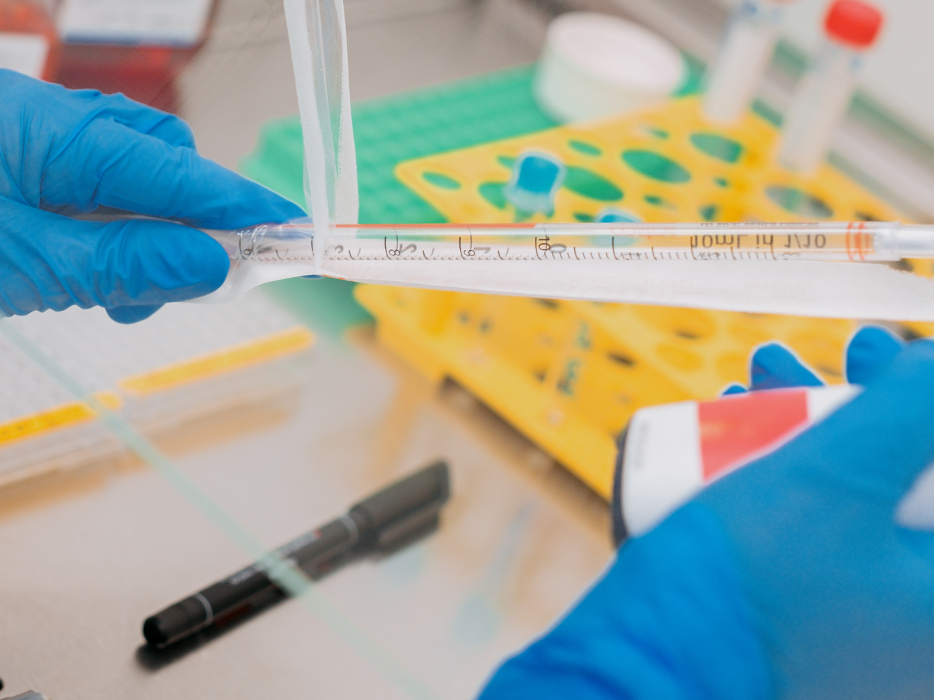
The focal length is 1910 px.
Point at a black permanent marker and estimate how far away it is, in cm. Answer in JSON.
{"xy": [313, 554], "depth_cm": 55.6}
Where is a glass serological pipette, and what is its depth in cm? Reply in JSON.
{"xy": [614, 244], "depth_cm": 51.8}
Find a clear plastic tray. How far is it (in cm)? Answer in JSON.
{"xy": [21, 409], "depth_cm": 58.4}
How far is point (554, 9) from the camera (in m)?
0.825
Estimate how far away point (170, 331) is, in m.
0.615
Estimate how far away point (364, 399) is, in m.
0.649
